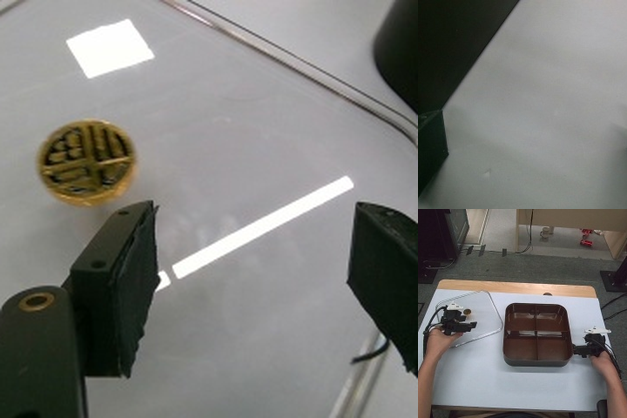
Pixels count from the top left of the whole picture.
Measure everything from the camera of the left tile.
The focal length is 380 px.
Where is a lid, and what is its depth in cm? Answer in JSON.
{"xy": [270, 112], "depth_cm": 19.4}
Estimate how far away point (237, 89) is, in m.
0.20
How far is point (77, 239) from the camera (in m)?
0.15
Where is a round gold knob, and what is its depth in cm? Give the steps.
Position in the image: (87, 162)
Edge pixels: (39, 162), (135, 162)
Size in pixels = 135 - 39 = 96 px
Actual size: about 3.4 cm
Depth = focal length * actual size / size in pixels = 380 * 3.4 / 96 = 13.5 cm
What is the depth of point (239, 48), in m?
0.21
